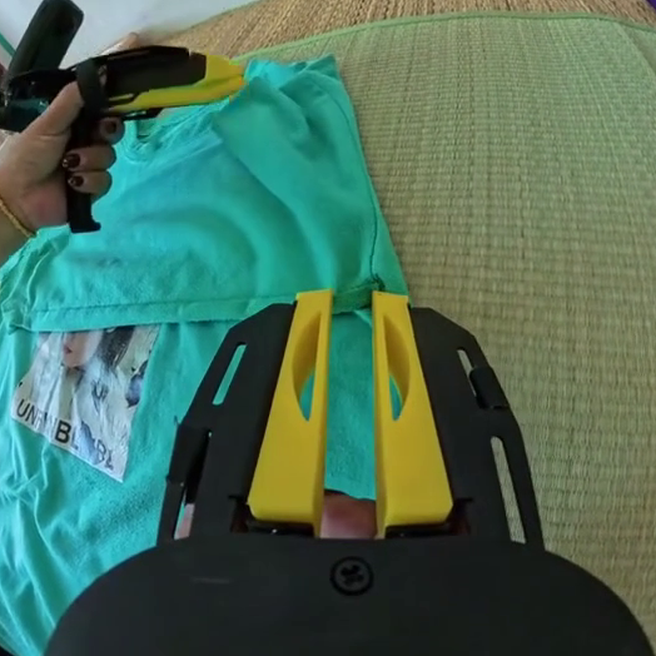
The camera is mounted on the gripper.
[request] Point (x=124, y=26) — depth? A rough figure will do. Reply in plain English.
[reply] The range from the camera to point (x=124, y=26) is 63cm.
[request] camera to point (x=626, y=313) distance pls
A rough figure will do. Reply in plain English.
[reply] Along the camera's viewing axis, point (x=626, y=313) is 16cm out.
[request] Who is nearer to the camera, point (x=616, y=256) or point (x=455, y=391)? Reply in plain English.
[reply] Comparing point (x=616, y=256) with point (x=455, y=391), the nearer to the camera is point (x=455, y=391).
[request] is point (x=209, y=164) nearer to camera compared to point (x=304, y=552)
[reply] no
[request] dist point (x=304, y=552) to point (x=455, y=391)? A rough figure will do. Reply in plain English.
[reply] Point (x=455, y=391) lies at a distance from point (x=304, y=552) of about 5cm.
[request] Please estimate how far point (x=273, y=492) lies from point (x=626, y=313). A rough figure will do. Reply in plain English.
[reply] Point (x=273, y=492) and point (x=626, y=313) sit about 21cm from each other.
[request] Point (x=273, y=492) is how far from the camera? A rough figure will do. Reply in plain English.
[reply] The distance from the camera to point (x=273, y=492) is 6cm.
